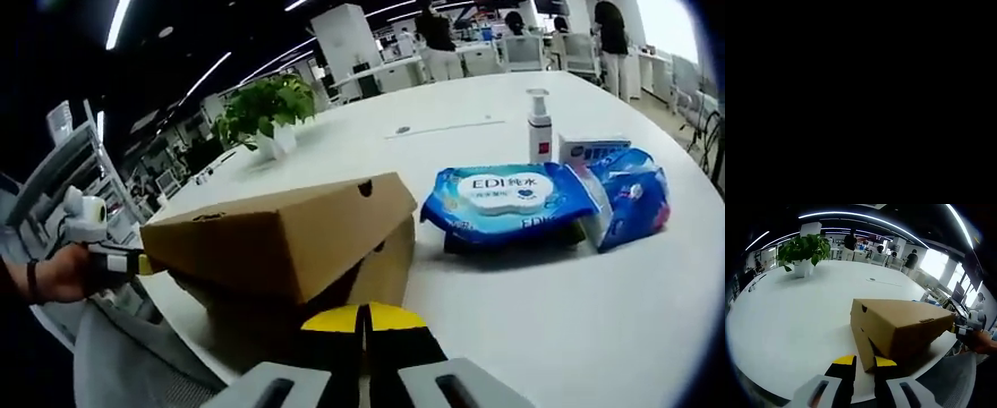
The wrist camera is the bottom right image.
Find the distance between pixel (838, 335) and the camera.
~23.2 centimetres.
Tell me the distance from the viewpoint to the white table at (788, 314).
~23.0 centimetres.
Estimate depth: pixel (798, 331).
~20.3 centimetres.
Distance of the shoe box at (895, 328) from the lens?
~8.2 centimetres.
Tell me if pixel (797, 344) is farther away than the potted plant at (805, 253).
No.
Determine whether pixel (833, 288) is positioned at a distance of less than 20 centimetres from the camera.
No.
